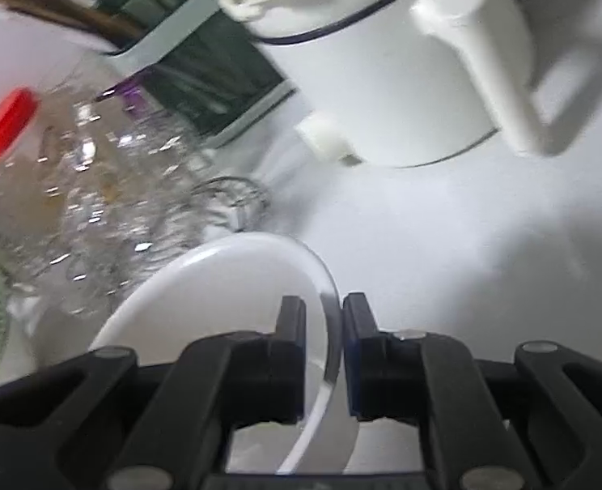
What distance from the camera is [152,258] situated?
391 mm

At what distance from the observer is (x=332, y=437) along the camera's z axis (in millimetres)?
122

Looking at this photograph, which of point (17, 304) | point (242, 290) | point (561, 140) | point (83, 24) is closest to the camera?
point (242, 290)

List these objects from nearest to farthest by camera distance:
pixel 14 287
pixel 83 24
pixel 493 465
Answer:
pixel 493 465 → pixel 83 24 → pixel 14 287

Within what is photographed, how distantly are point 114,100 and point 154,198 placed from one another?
0.14 meters

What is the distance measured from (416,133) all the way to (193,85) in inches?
9.52

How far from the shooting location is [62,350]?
0.54 meters

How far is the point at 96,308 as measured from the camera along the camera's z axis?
54.0 cm

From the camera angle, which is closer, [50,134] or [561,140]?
[561,140]

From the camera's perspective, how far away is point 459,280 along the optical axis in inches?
13.37

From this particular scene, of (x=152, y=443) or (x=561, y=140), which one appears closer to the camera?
(x=152, y=443)

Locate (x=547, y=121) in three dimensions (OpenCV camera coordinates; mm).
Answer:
(161, -77, 362)

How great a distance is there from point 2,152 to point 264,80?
0.870 ft

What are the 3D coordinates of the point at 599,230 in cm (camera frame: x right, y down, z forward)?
(16.3, -0.4, 30.1)

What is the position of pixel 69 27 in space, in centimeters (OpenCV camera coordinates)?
(-20.2, -18.2, 46.6)

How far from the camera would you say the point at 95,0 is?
1.561ft

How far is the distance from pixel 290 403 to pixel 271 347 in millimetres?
11

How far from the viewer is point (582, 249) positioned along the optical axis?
30.1 cm

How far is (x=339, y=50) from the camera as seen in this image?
0.33 metres

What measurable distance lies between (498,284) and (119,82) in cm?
36.4

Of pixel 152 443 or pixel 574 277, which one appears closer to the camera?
pixel 152 443

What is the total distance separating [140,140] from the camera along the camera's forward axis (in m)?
0.47

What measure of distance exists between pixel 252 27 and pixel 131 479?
32.9 cm
